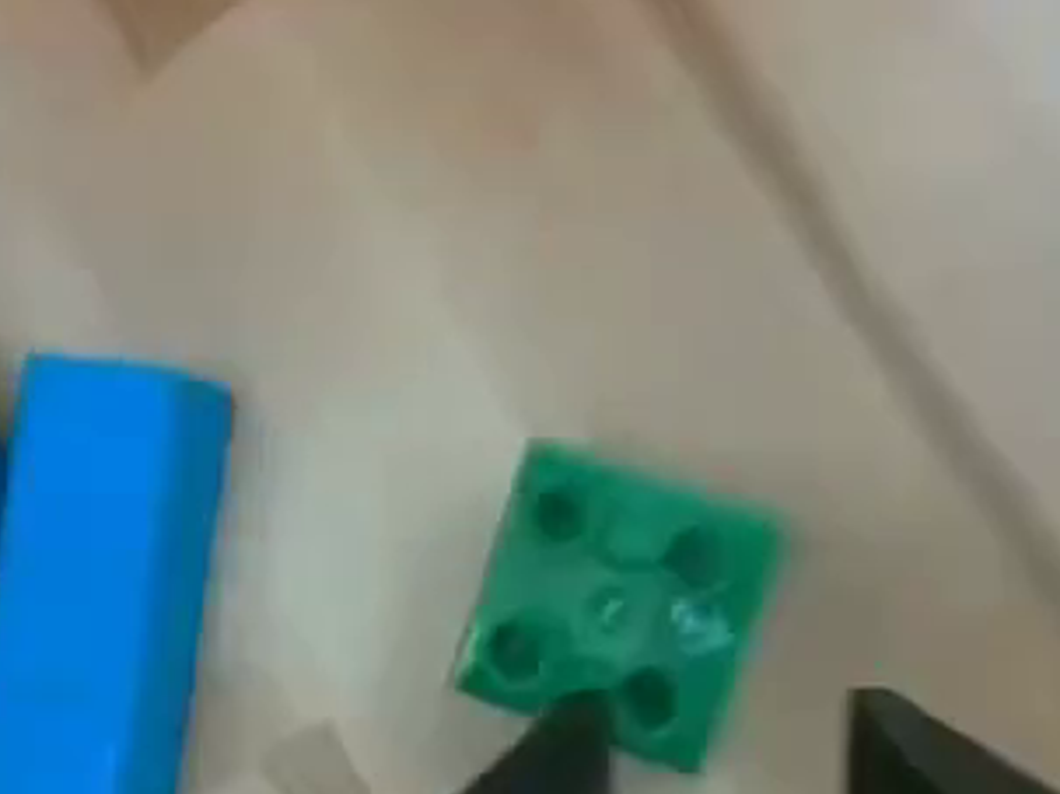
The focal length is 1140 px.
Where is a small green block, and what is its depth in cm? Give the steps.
Position in the image: (624, 610)
Opposite edges: (489, 564), (748, 651)
Span in pixels = √((748 - 489)² + (651 - 564)²) = 273 px
Actual span ≈ 3.2 cm
Distance from the camera = focal length × actual span / span in pixels = 1140 × 3.2 / 273 = 13.4 cm
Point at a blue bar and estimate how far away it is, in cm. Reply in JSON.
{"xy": [92, 634], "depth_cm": 14.9}
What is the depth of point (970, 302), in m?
0.14
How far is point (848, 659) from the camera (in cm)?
14.7
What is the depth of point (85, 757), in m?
0.15
